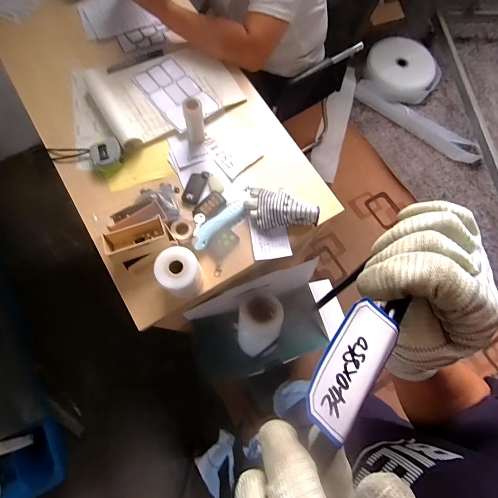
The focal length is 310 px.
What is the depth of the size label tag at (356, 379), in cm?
14.3
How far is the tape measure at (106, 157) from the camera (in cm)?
66.6
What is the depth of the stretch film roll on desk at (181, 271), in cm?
56.1
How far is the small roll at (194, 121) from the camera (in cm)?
65.9
